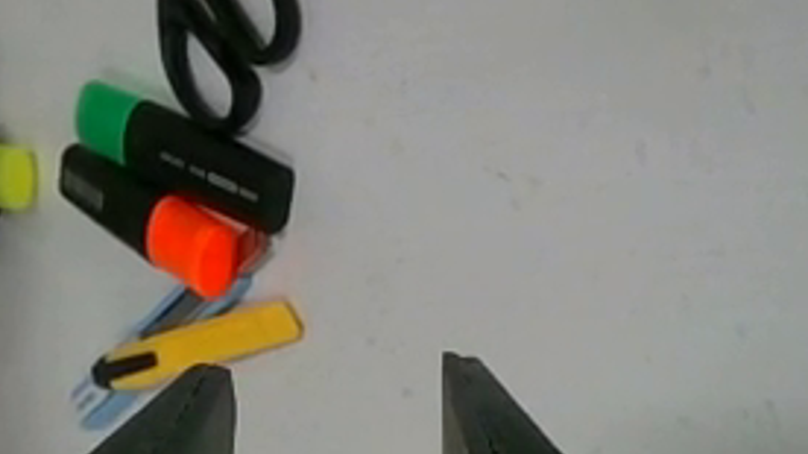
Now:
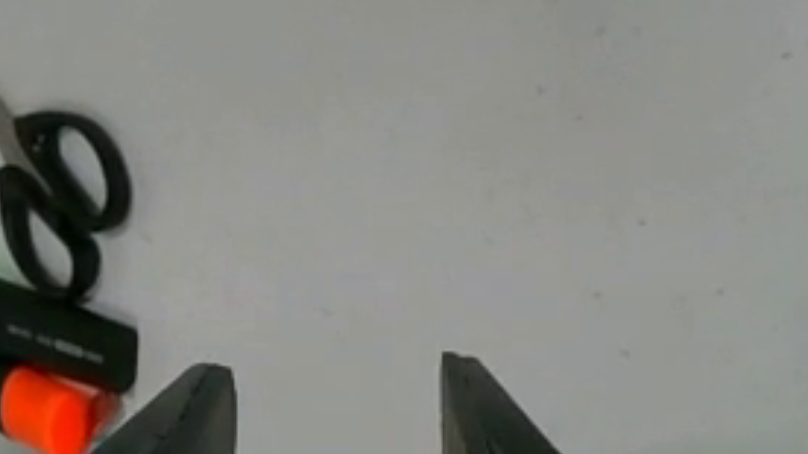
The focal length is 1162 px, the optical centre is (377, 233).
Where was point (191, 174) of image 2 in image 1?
[367, 14]
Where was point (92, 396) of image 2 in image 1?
[241, 233]
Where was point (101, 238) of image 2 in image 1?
[263, 72]
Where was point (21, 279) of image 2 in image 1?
[176, 105]
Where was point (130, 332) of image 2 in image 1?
[286, 172]
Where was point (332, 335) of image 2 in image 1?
[504, 201]
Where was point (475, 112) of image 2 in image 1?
out of view
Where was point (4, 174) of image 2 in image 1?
out of view
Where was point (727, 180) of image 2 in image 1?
out of view
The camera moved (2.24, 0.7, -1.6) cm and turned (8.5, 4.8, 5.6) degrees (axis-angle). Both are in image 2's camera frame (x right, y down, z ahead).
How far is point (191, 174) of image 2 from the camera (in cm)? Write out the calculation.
In image 1: (367, 14)
Lens distortion: small
With the camera's turn undone = (367, 14) rotated by (-8.5, -4.8, -5.6) degrees = (258, 195)
Shift in x = 258 - 191 = 67 px
Pixels from centre = 258 - 377 = -119 px
Depth = (focal length * move right - pixels from centre * move ahead) / shift = (1162 * 2.24 - (-119) * (-1.6)) / 67 = (2602.88 - 190.4) / 67 = 2412.48 / 67 = 36.0 cm
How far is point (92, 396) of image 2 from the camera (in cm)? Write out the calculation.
In image 1: (241, 233)
Lens distortion: small
With the camera's turn undone = (241, 233) rotated by (-8.5, -4.8, -5.6) degrees = (148, 426)
Shift in x = 148 - 92 = 56 px
Pixels from centre = 148 - 377 = -229 px
Depth = (focal length * move right - pixels from centre * move ahead) / shift = (1162 * 2.24 - (-229) * (-1.6)) / 56 = (2602.88 - 366.4) / 56 = 2236.48 / 56 = 39.9 cm
